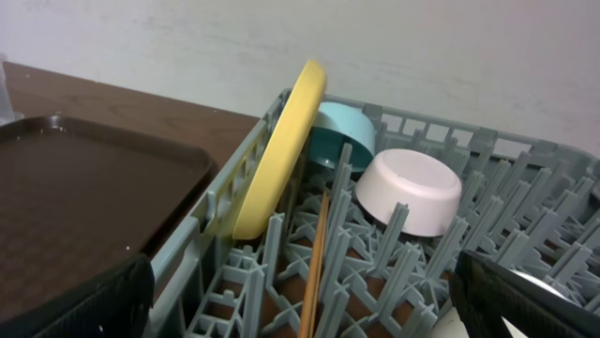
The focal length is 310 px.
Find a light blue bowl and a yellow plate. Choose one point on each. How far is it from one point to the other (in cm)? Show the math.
Light blue bowl: pixel (342, 126), depth ≈ 35.4 cm
Yellow plate: pixel (296, 118), depth ≈ 23.1 cm
Gap in the image plane ≈ 5.4 cm
Depth gap = 35.4 − 23.1 = 12.3 cm
Total distance = √(gap in the image plane² + depth gap²) = √(5.4² + 12.3²) = 13.4 cm
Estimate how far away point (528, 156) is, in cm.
47.9
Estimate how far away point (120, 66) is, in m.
0.642
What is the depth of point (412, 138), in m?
0.505
